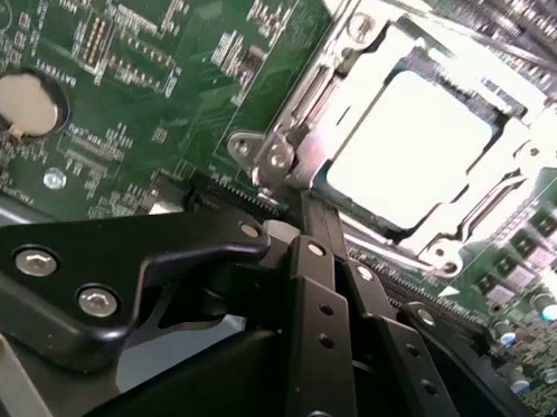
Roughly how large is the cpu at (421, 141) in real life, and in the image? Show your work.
Real size ≈ 4.4 cm
Endpoints: (371, 211), (452, 98)
Size in pixels = sqrt((452 - 371)^2 + (211 - 98)^2) = 139 px
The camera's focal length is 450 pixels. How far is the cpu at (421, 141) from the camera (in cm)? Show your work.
Distance = focal length * real size / size in pixels = 450 * 4.4 / 139 = 14.2 cm
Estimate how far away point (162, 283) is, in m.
0.09
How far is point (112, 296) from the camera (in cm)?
7.3
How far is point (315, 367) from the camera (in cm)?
7.4
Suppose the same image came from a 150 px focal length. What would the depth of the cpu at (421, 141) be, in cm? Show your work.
Distance = focal length * real size / size in pixels = 150 * 4.4 / 139 = 4.7 cm
